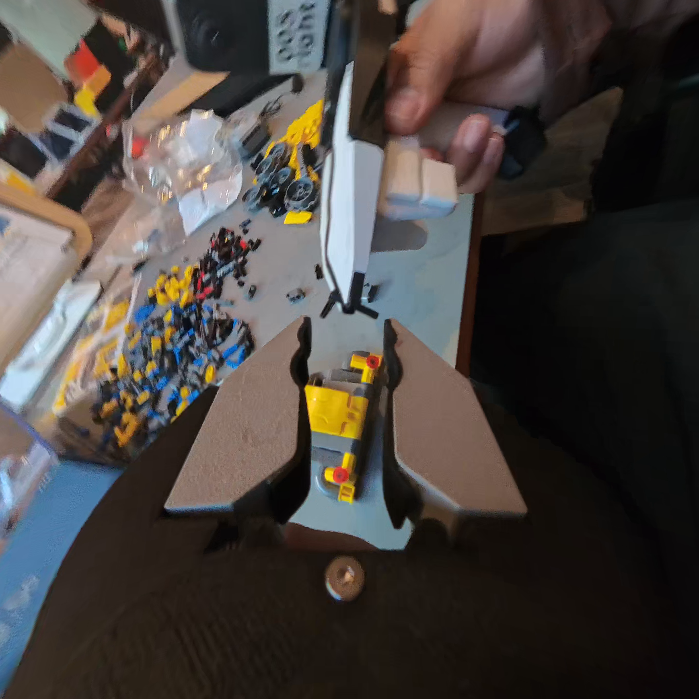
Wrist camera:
Of the two, pixel [179, 255] and the pin located at [351, 307], the one nearest the camera is the pin located at [351, 307].
From where the picture was taken, pixel [218, 83] is about 612 mm away.
The camera depth at pixel [73, 96] is 1688 mm.
Pixel [456, 507] appears at a camera distance of 63 mm.
Of pixel [286, 459] and pixel [544, 249], the shallower in depth is pixel [286, 459].
From the lens, pixel [540, 335] is about 272 mm away.
